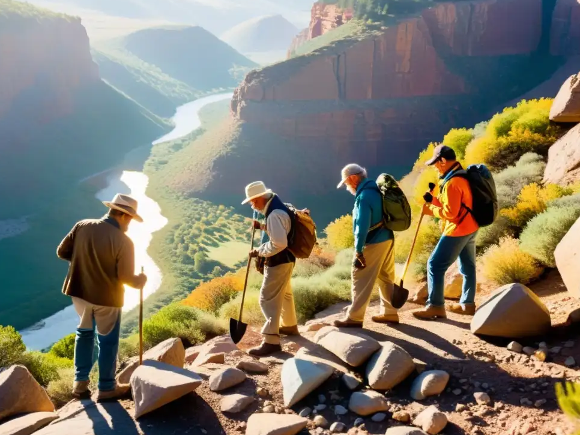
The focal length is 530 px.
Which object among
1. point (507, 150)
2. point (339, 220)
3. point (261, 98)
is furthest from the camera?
point (261, 98)

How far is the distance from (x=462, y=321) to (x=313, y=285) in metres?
3.89

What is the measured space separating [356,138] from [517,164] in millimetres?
46498

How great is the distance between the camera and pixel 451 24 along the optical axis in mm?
64333

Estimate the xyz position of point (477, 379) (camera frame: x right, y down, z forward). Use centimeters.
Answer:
(180, 156, 513)

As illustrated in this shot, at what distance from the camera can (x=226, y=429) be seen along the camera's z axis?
483cm

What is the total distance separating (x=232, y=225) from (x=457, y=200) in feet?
146

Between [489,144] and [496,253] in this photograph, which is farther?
[489,144]

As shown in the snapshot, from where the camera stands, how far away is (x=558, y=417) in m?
4.35

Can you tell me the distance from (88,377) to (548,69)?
69573mm

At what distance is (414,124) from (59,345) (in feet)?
173

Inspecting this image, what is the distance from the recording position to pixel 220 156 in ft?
194

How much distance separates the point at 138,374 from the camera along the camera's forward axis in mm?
5137

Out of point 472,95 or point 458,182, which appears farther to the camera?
point 472,95

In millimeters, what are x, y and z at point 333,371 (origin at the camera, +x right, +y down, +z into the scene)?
(447, 1580, 5474)

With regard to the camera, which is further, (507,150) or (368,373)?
(507,150)

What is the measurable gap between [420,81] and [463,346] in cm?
6105

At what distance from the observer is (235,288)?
1392cm

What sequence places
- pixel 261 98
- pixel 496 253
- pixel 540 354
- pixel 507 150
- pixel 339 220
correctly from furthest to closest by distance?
pixel 261 98 > pixel 339 220 > pixel 507 150 > pixel 496 253 > pixel 540 354

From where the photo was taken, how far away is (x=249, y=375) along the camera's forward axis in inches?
226

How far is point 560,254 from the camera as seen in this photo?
231 inches

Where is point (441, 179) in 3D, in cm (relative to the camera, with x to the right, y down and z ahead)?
(184, -47, 652)

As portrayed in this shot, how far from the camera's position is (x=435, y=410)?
15.1 ft
